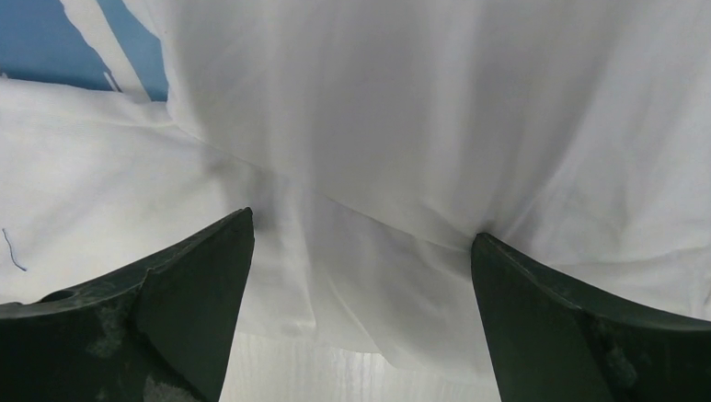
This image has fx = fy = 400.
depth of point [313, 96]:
0.129 metres
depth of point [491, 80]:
0.118 metres
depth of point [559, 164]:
0.125 metres
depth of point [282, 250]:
0.157 metres
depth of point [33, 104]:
0.149 metres
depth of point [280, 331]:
0.184 metres
